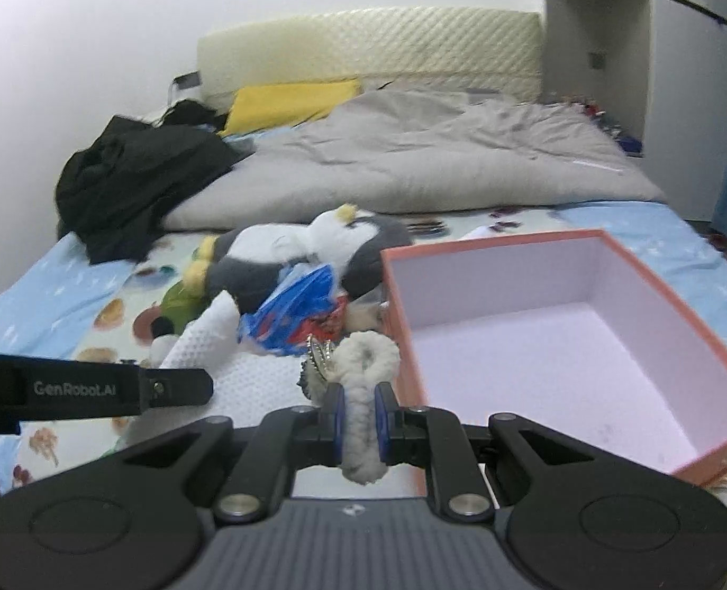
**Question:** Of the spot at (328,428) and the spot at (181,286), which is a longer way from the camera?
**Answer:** the spot at (181,286)

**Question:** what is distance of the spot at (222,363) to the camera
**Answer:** 20.8 centimetres

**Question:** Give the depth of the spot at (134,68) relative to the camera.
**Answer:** 171.5 centimetres

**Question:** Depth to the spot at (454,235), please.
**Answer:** 69.7 centimetres

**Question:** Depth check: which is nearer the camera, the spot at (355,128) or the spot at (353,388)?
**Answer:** the spot at (353,388)

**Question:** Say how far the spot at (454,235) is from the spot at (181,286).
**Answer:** 47.3 centimetres

